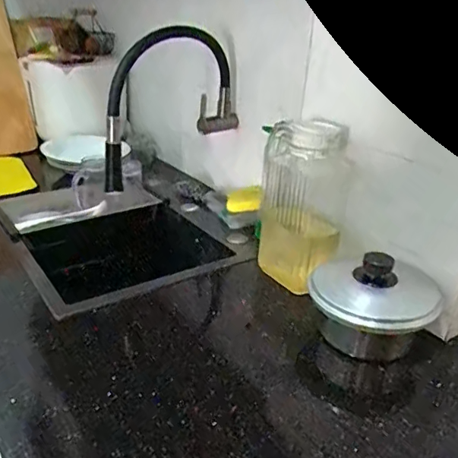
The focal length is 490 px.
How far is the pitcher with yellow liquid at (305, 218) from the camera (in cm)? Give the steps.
Endpoints: (310, 118), (297, 295)
Actual size ≈ 28.8 cm
Size in the image = √((310 - 297)² + (295 - 118)²) = 177 px
Distance from the camera = focal length · actual size / size in the image = 490 · 28.8 / 177 = 79.7 cm
